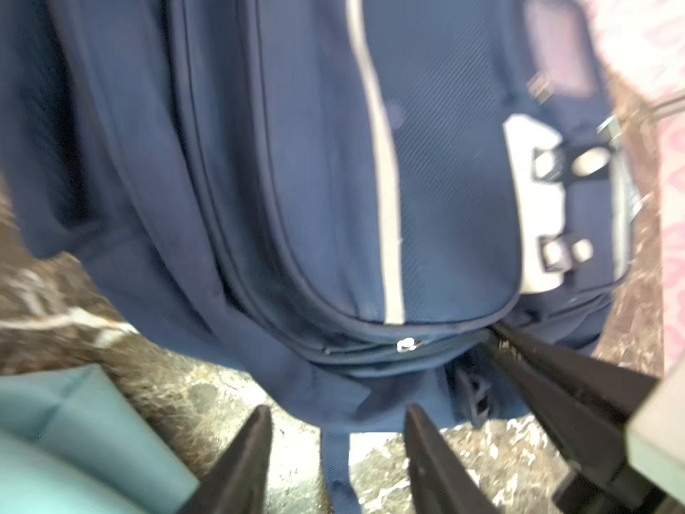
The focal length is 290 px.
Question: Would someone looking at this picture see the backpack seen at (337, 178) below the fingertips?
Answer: No.

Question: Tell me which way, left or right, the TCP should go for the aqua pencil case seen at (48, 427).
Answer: Left.

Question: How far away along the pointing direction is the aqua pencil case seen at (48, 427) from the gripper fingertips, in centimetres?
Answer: About 1.5 centimetres.

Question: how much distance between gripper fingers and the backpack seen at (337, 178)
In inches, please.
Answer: About 3.3 inches.

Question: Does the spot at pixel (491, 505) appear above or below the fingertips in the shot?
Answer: Below.

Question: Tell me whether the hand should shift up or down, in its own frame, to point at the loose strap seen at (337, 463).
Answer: Down.

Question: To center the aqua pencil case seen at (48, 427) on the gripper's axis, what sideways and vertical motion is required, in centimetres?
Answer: Left: 12.1 centimetres, then down: 2.6 centimetres.

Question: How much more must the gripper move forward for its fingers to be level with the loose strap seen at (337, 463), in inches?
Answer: About 2.3 inches.

